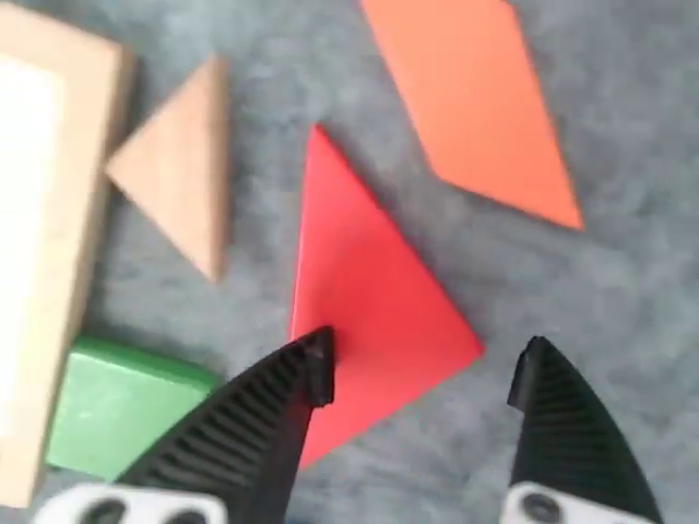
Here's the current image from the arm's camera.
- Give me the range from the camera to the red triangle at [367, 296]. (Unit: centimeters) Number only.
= 11.7
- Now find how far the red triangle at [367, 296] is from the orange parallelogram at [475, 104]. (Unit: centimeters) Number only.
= 4.8
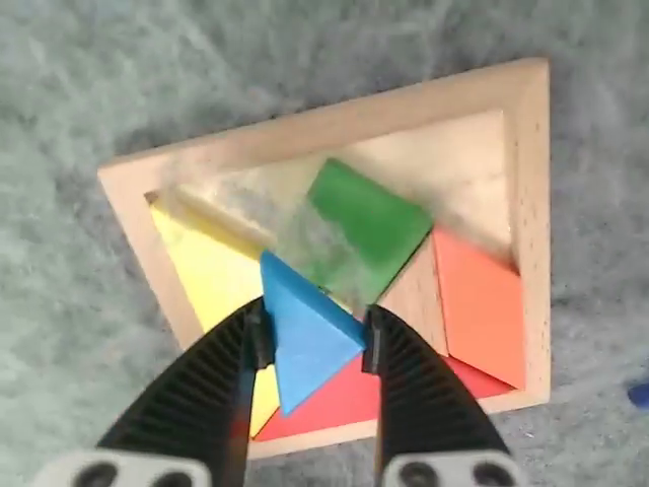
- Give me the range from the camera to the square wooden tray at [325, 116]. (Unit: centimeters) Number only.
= 12.3
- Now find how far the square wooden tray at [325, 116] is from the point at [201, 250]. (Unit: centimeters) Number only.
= 5.6
